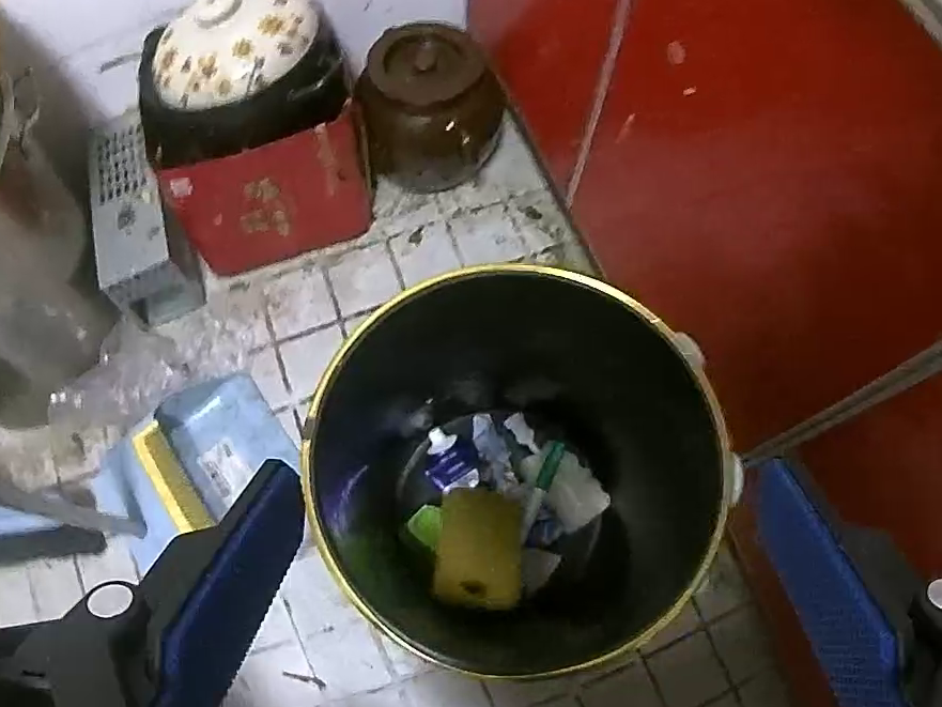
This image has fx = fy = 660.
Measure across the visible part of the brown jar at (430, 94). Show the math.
Physical span ≈ 25.2 cm
Edge pixels: (416, 23), (449, 190)
Apparent span = √((449 - 416)² + (190 - 23)²) = 170 px
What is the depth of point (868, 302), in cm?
39.6
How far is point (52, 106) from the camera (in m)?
0.763
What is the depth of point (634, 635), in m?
0.317
